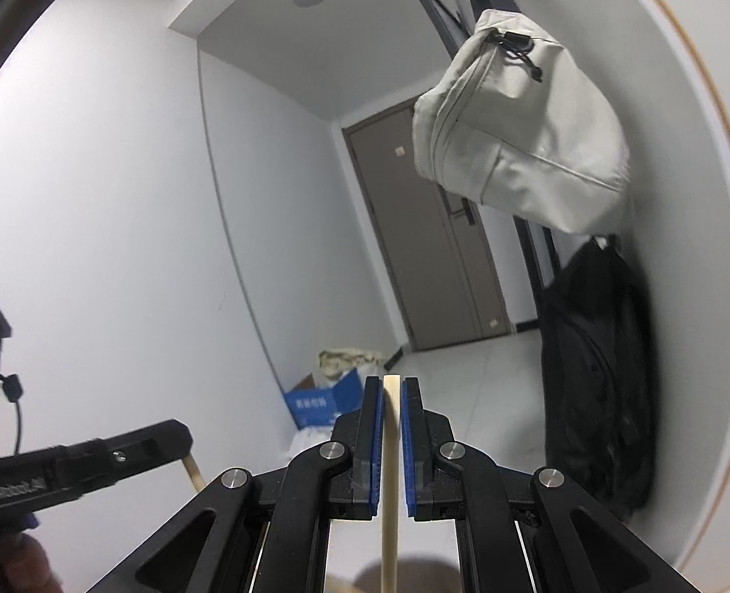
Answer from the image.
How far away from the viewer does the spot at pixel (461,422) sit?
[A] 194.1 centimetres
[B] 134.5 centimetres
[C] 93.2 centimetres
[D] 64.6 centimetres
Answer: B
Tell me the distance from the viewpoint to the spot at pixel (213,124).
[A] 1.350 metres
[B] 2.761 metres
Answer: A
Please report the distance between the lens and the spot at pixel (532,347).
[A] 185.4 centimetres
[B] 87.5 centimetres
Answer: A
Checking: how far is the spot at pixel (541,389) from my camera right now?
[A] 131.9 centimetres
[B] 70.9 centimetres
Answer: A
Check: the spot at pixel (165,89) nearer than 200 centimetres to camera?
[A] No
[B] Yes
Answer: B
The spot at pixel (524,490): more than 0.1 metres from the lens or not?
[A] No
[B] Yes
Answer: A
